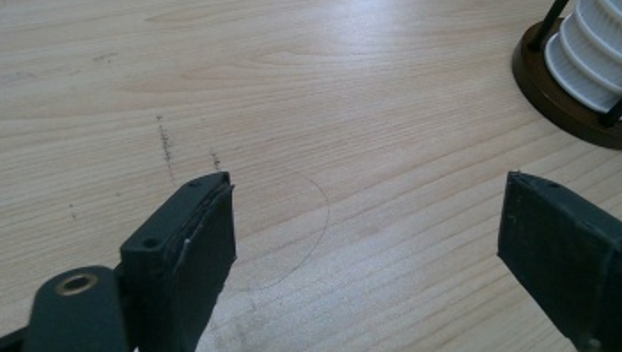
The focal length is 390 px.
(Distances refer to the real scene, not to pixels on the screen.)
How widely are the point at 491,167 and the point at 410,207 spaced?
54 millimetres

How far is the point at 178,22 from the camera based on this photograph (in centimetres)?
24.1

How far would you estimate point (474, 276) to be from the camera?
0.537ft

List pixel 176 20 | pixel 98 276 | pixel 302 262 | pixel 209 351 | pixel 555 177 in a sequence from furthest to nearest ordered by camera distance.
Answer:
pixel 176 20, pixel 555 177, pixel 302 262, pixel 209 351, pixel 98 276

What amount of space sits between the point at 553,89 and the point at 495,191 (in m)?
0.081

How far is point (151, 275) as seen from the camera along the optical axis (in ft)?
0.216

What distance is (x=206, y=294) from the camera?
82mm

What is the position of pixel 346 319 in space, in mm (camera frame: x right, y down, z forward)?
(14, 57, 151)

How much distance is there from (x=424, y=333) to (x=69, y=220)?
0.505 feet

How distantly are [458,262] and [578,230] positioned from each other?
10.2 cm

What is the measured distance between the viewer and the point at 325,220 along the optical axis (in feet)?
0.571

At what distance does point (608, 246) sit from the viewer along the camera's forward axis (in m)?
0.063

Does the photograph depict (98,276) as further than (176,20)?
No

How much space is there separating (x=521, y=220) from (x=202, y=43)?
8.06 inches

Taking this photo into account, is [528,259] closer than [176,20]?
Yes

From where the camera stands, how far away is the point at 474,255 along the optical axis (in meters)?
0.169

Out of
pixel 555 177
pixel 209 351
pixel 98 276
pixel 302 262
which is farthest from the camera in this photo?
pixel 555 177

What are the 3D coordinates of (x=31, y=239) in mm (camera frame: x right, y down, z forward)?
(-114, 26, 161)

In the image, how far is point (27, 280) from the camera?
0.498 feet

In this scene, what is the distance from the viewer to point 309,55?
23.2 centimetres

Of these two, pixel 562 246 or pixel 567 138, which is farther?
pixel 567 138

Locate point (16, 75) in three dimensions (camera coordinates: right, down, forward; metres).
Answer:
(-0.155, -0.053, 0.208)

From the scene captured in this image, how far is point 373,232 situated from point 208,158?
0.086m
